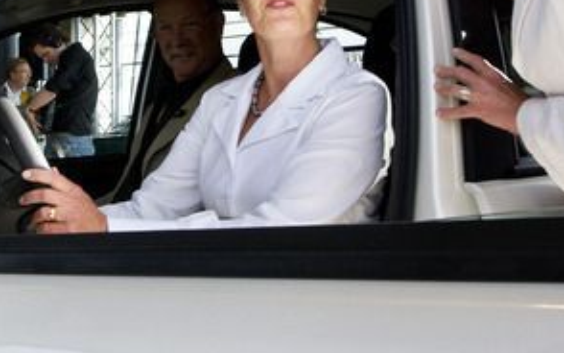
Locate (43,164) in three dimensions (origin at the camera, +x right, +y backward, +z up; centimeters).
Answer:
(-38, -155, 2)

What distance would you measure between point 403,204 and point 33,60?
1410 mm

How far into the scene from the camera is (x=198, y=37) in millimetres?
2403

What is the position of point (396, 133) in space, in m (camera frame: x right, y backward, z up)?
(0.17, -1.49, 0.07)

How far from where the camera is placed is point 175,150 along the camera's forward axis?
1884 mm

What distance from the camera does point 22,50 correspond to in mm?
2428

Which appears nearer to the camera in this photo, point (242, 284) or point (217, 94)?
point (242, 284)

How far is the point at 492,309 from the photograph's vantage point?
2.06 feet

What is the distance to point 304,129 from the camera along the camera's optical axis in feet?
5.15

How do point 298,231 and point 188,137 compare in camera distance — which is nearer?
point 298,231

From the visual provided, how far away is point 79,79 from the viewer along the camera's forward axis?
8.02 feet

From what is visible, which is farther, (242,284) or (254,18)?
(254,18)

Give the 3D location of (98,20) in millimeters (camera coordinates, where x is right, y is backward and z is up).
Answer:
(-488, -2554, 415)

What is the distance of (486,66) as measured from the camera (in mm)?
1396

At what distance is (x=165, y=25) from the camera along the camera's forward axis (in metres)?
2.45

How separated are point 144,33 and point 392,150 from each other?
1.29 meters

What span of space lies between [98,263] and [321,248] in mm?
234

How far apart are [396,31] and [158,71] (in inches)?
44.6

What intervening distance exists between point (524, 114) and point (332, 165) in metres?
0.44

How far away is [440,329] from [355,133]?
91 centimetres

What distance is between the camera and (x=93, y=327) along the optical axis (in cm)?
82

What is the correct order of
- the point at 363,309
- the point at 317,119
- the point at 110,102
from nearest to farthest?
the point at 363,309 → the point at 317,119 → the point at 110,102

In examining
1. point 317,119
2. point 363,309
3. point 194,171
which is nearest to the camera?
point 363,309
